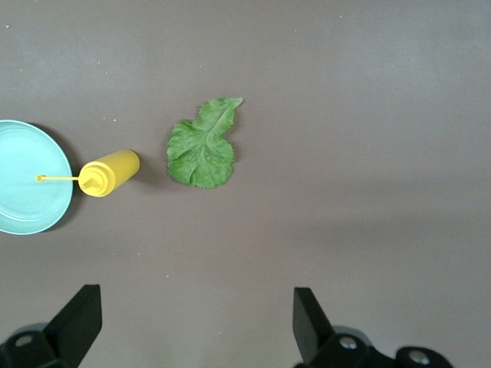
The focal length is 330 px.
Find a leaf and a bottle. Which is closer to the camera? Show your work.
Leaf: pixel (203, 145), depth ≈ 54.4 cm
Bottle: pixel (110, 172), depth ≈ 42.9 cm
Depths: 42.9 < 54.4
Closer: bottle
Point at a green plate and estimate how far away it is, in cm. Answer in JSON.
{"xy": [12, 175], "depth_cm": 56.9}
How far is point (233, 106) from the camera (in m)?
0.535
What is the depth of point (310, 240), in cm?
58.4
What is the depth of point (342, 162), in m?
0.556
